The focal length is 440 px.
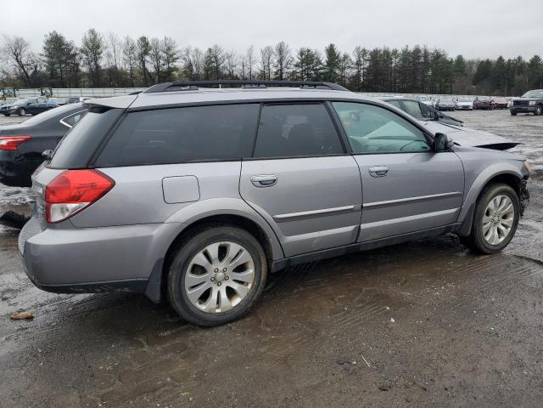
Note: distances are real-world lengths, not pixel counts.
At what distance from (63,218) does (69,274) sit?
1.17 ft

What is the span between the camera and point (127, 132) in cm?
296

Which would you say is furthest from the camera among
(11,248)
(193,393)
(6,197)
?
(6,197)

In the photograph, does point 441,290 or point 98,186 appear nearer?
point 98,186

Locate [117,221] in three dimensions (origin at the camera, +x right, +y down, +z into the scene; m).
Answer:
(-0.98, 0.11, 2.79)

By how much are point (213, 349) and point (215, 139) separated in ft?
4.80

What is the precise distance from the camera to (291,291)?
12.4 ft

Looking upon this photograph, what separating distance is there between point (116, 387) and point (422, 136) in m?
3.27

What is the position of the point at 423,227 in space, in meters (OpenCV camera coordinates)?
(1.42, 0.22, 4.09)

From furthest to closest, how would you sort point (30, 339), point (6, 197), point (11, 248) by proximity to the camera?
point (6, 197)
point (11, 248)
point (30, 339)

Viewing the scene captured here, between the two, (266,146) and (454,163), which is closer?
(266,146)

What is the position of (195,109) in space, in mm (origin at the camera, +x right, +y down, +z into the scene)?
(-558, -696, 3227)

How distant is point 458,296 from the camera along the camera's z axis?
3652 mm

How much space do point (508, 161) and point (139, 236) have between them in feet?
12.2

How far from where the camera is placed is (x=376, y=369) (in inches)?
107

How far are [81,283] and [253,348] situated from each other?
1.20 metres

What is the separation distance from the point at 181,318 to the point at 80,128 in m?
1.57

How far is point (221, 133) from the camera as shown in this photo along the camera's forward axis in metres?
3.23

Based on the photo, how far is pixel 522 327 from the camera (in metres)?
3.15

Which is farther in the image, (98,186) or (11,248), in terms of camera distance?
(11,248)

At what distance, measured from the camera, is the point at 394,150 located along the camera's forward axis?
3.92 m

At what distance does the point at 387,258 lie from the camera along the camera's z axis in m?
4.50

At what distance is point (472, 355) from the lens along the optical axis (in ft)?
9.29
